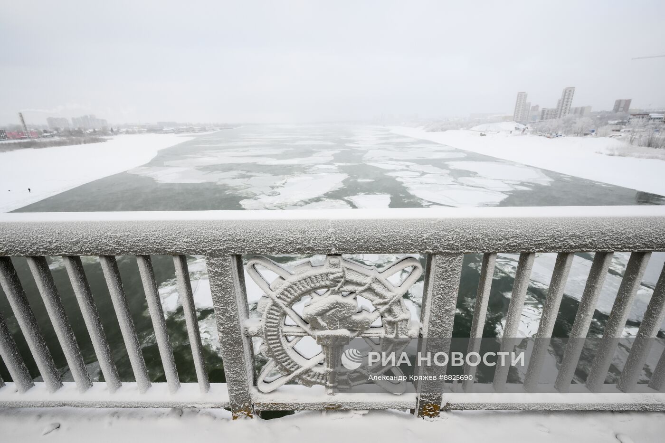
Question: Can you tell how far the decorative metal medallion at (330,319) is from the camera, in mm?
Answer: Depth: 1501 mm.

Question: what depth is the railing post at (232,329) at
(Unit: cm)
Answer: I'd say 152.8 cm.

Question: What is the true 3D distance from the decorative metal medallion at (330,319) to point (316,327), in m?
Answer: roughly 0.084 m

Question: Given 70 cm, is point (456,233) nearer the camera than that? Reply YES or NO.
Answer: NO

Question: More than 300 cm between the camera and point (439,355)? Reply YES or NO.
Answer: NO

